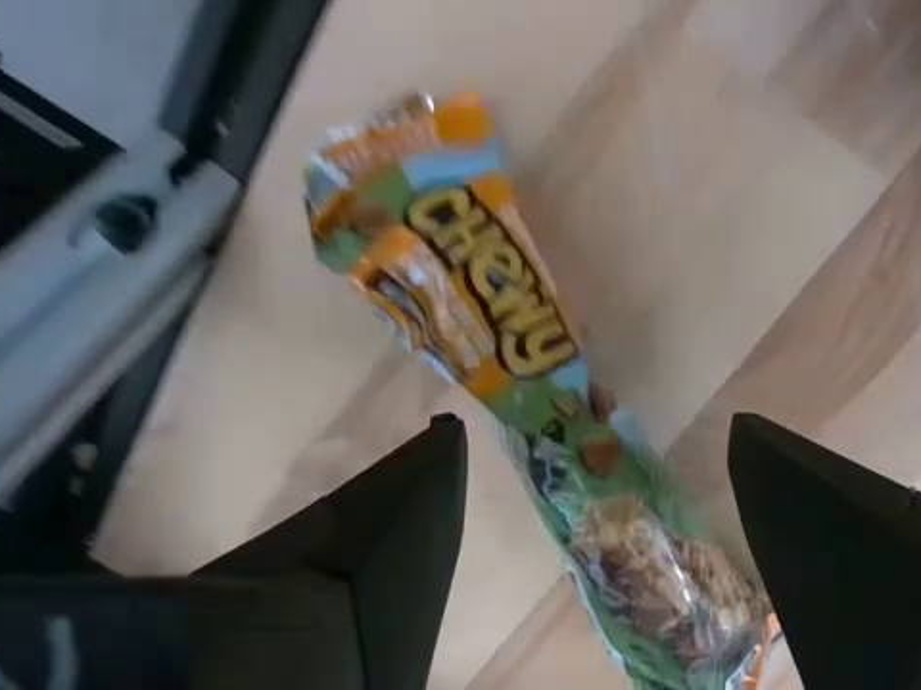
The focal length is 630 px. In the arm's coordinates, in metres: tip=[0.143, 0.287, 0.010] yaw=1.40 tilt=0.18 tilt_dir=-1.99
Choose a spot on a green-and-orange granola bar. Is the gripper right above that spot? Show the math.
Green-and-orange granola bar: at (499, 384)
Going straight down, the gripper lands at: (615, 435)
Offset right in the image ≈ -0.021 m
Offset up in the image ≈ 0.011 m
Image right, in the arm's axes = (cos(yaw), sin(yaw)) = (cos(1.40), sin(1.40)) = (0.170, 0.985)
Image up, in the arm's axes = (-sin(yaw), cos(yaw)) = (-0.985, 0.170)
Move = offset right × image right + offset up × image up = -0.021 × (0.170, 0.985) + 0.011 × (-0.985, 0.170) = (-0.014, -0.019) m
Target = tip + move = (0.143, 0.287) + (-0.014, -0.019) = (0.129, 0.268) m
Length of the move = √((-0.014)² + (-0.019)²) = 0.024 m
Lined up (within 0.02 m)? 0.024 ≥ 0.02, so no
